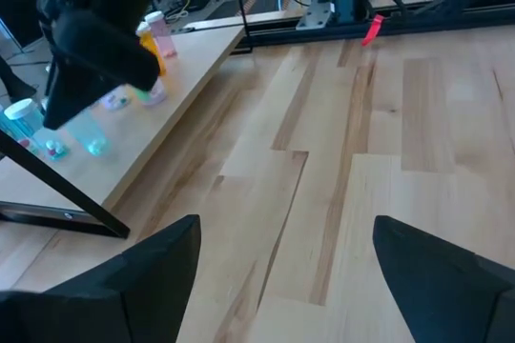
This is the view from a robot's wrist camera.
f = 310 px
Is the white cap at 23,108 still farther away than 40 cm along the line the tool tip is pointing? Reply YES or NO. NO
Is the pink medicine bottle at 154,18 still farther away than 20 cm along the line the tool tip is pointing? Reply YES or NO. YES
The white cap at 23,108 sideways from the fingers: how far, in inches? 9.5 in left
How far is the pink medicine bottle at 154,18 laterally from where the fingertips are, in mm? 163 mm left
